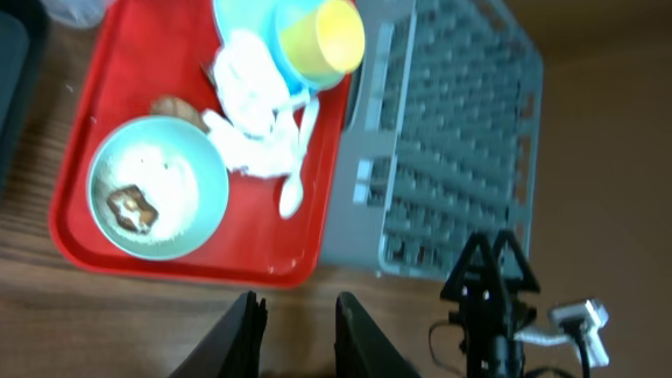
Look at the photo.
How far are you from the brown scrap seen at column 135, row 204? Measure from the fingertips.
About 26.4 cm straight-line.
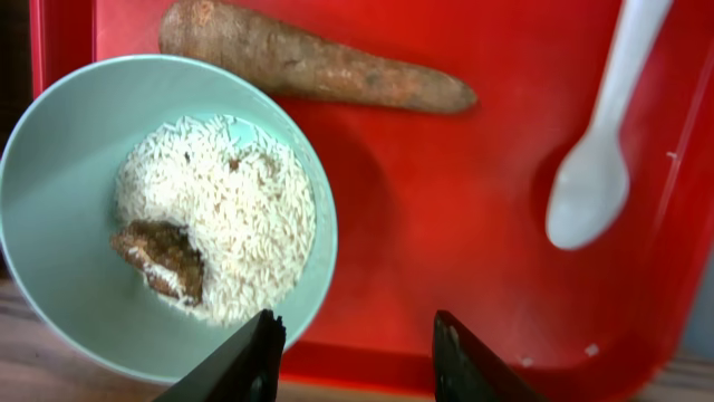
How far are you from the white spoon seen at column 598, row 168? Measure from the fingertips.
About 14.5 cm straight-line.
